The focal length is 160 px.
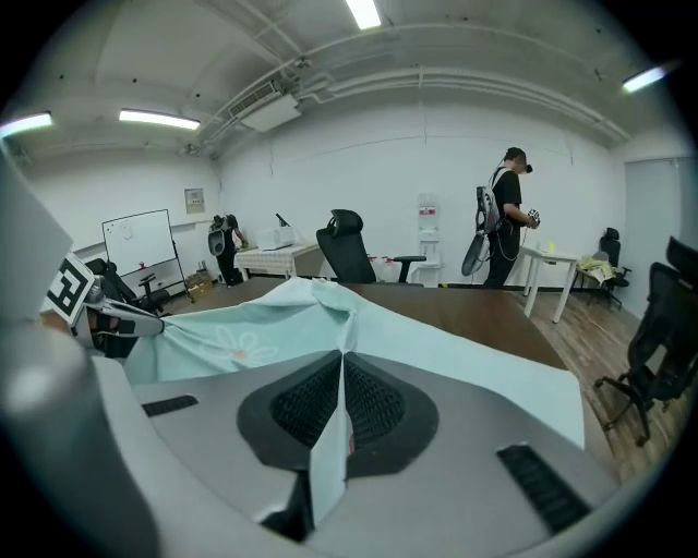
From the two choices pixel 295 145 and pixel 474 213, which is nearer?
pixel 474 213

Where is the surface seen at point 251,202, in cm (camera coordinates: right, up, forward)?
(-189.3, 143.0, 285.9)

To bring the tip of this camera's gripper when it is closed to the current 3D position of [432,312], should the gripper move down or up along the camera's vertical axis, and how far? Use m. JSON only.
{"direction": "down", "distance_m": 0.056}

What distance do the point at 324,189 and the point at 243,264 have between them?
1592 millimetres

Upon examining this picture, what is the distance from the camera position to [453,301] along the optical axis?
0.471 m

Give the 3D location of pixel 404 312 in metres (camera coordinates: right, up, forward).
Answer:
(0.165, -0.110, 0.456)

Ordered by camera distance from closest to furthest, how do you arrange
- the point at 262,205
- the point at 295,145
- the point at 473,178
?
the point at 473,178 < the point at 295,145 < the point at 262,205

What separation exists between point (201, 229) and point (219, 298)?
3622 millimetres

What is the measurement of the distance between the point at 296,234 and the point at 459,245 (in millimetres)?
2527

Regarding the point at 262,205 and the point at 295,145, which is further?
the point at 262,205

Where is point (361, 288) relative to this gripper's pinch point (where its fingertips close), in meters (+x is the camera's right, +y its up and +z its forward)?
(0.064, -0.002, 0.525)

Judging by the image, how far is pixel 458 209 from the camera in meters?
1.808

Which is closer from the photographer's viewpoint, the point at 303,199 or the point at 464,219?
the point at 464,219

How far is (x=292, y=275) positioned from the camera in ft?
5.842

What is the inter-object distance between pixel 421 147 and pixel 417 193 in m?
0.626

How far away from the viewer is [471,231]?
1.821 m

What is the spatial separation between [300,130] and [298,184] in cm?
94.6

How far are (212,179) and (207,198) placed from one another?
0.479m

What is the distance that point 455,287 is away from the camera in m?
2.100

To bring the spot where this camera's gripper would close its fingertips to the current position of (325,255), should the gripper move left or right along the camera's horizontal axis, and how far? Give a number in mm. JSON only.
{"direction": "left", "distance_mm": 109}

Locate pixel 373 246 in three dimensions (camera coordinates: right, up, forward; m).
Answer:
(0.387, 0.397, 2.354)

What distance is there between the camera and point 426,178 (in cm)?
183.0

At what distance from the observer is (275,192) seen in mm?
2625

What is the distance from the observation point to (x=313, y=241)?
265.9 centimetres

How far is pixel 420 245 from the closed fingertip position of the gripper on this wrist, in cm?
206.8

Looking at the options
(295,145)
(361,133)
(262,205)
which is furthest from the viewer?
(262,205)

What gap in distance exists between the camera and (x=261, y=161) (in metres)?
2.528
